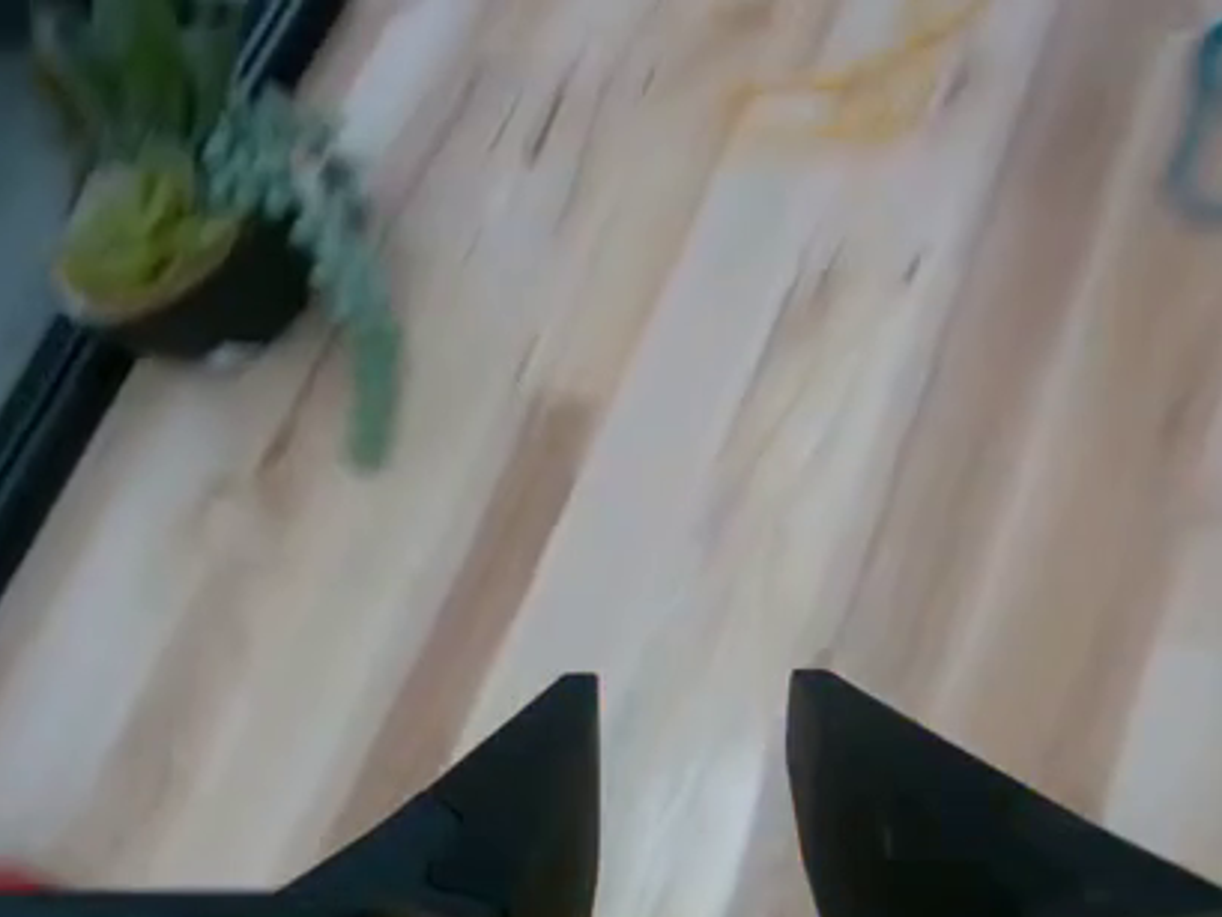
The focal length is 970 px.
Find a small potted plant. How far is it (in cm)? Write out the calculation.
Location: (219, 219)
Endpoints: (61, 248), (368, 223)
Size in the image = √((368 - 61)² + (248 - 223)²) = 308 px
Physical size ≈ 11.7 cm
Depth = focal length · physical size / size in the image = 970 · 11.7 / 308 = 36.8 cm
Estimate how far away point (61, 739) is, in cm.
35.8
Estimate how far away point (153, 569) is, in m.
0.373
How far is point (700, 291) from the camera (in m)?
0.335
